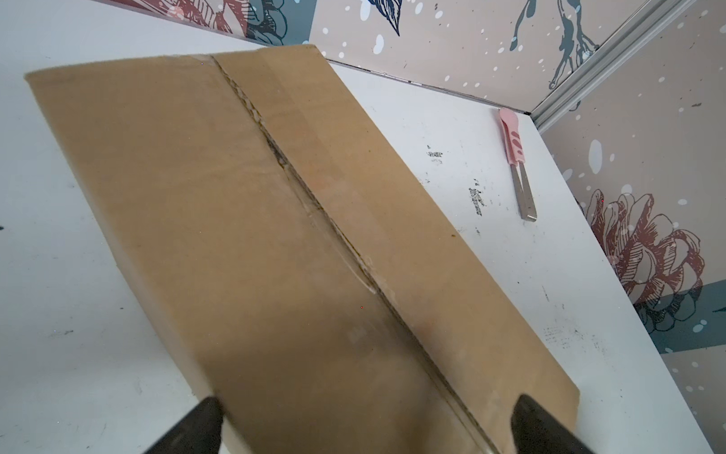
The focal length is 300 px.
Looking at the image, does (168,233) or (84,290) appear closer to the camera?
(168,233)

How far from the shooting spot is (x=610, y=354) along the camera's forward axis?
43.3 centimetres

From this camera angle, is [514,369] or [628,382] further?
[628,382]

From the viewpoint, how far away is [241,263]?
0.361 feet

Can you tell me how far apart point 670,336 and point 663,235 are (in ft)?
0.550

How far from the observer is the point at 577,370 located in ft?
1.278

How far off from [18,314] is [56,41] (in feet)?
0.822

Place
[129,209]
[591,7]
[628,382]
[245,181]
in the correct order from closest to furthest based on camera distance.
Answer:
[129,209] < [245,181] < [628,382] < [591,7]

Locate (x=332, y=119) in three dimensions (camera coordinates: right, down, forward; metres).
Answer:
(-0.016, -0.053, 0.163)

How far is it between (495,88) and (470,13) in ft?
0.613

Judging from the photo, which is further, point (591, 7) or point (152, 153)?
point (591, 7)

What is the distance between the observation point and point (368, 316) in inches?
4.74

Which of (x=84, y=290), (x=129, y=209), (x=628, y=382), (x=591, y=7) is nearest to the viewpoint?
(x=129, y=209)

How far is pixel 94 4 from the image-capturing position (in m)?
0.332

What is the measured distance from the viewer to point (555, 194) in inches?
22.68

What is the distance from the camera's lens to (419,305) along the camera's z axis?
0.132 m

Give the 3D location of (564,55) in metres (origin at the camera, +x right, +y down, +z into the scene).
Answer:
(0.405, -0.321, 0.612)

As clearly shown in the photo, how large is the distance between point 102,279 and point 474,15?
593 mm

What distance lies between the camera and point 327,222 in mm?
132

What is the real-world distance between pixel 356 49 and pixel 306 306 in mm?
490

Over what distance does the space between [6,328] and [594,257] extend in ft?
2.386

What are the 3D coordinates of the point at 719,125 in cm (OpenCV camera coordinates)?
(56.8, -15.0, 47.9)

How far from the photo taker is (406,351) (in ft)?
0.395
